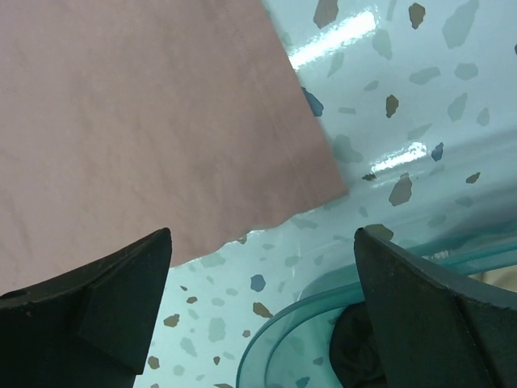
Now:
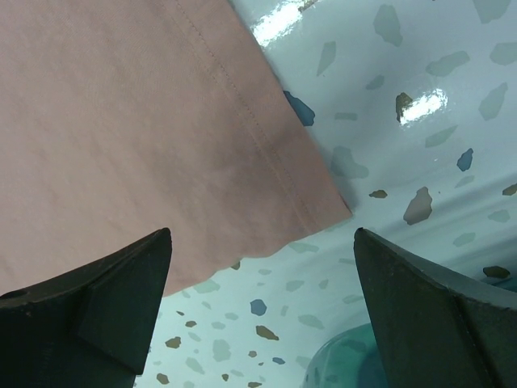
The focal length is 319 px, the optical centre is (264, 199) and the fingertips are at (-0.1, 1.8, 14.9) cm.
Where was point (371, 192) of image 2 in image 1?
[363, 175]
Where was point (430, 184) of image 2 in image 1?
[410, 171]
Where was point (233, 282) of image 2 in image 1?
[238, 256]
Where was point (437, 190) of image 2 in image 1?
[416, 176]
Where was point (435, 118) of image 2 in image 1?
[415, 116]
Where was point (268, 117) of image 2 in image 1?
[287, 106]
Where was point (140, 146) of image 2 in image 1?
[177, 124]
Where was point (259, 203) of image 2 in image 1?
[271, 179]
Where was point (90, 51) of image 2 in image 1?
[150, 42]
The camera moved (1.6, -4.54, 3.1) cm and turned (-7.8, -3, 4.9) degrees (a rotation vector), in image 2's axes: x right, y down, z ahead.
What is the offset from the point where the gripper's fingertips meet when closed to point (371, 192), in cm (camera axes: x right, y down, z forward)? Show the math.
In image 1: (363, 175)
Lens distortion: small
Corrected for the turn = (363, 175) rotated by (7.8, 3, -4.9) degrees = (380, 120)
Shift in y = 120 - 192 = -72 px
Pixels from centre = 120 - 199 = -79 px
Depth = (focal length · move down - pixels from centre · move ahead) / shift = (319 · (-4.54) - (-79) · 3.1) / (-72) = (-1448.26 - (-244.9)) / (-72) = -1203.36 / (-72) = 16.7 cm
Right of the camera = (x - centre x) · depth / focal length = (371 - 264) · 16.7 / 319 = 5.6 cm
Down from the camera = (y - centre y) · depth / focal length = (192 - 199) · 16.7 / 319 = -0.4 cm
Offset = (right, down, depth) - fingertips = (5.6, -0.4, 16.7) - (-0.1, 1.8, 14.9) = (5.7, -2.2, 1.8) cm
Between the fingers? no
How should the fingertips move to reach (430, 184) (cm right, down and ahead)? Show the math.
In image 1: (410, 171)
Lens distortion: small
Corrected for the turn = (410, 171) rotated by (7.8, 3, -4.9) degrees = (430, 111)
Shift in y = 111 - 184 = -73 px
Pixels from centre = 111 - 199 = -88 px
Depth = (focal length · move down - pixels from centre · move ahead) / shift = (319 · (-4.54) - (-88) · 3.1) / (-73) = (-1448.26 - (-272.8)) / (-73) = -1175.46 / (-73) = 16.1 cm
Right of the camera = (x - centre x) · depth / focal length = (430 - 264) · 16.1 / 319 = 8.4 cm
Down from the camera = (y - centre y) · depth / focal length = (184 - 199) · 16.1 / 319 = -0.8 cm
Offset = (right, down, depth) - fingertips = (8.4, -0.8, 16.1) - (-0.1, 1.8, 14.9) = (8.5, -2.6, 1.2) cm
Between the fingers? no
